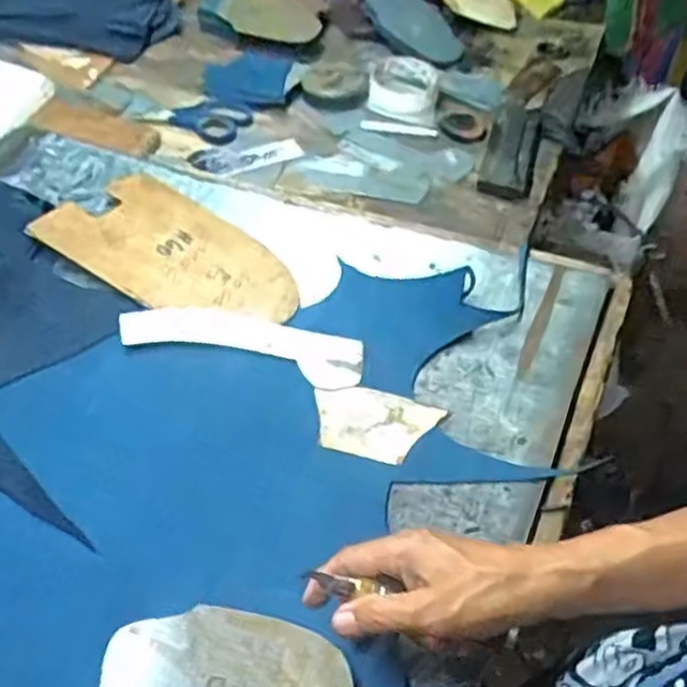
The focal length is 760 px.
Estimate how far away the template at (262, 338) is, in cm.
66.3
